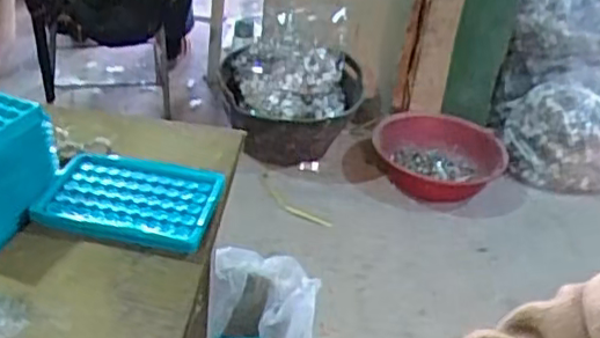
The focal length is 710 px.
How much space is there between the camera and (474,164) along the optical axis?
6.500 ft

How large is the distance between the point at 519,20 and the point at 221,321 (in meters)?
1.27

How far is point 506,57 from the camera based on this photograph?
79.09 inches

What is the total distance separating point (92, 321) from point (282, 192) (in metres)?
1.38

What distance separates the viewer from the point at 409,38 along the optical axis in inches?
75.69

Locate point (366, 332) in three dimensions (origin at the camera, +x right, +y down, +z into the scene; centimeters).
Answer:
(13.5, 33.3, 144.9)

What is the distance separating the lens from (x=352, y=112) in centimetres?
197.9

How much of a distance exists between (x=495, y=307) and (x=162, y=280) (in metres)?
1.23

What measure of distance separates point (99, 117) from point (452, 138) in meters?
1.55

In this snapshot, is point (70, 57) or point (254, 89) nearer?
point (254, 89)

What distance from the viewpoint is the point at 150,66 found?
2286 millimetres

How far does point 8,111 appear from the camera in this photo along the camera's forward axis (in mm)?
515

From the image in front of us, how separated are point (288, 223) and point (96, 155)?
3.745 ft

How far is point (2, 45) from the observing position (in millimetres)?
2058

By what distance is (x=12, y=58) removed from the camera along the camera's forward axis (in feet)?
6.86

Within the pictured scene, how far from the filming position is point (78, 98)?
204.3cm

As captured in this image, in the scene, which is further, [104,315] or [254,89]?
[254,89]

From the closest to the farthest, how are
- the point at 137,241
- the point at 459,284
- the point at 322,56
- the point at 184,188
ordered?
1. the point at 137,241
2. the point at 184,188
3. the point at 459,284
4. the point at 322,56

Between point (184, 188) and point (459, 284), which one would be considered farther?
point (459, 284)

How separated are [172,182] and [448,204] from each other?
1390 mm

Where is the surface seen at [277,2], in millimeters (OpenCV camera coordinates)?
(-66, -483, 2065)

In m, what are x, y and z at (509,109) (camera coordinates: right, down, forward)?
(0.605, -0.173, 2.078)

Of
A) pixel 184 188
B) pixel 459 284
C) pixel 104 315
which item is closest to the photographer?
pixel 104 315
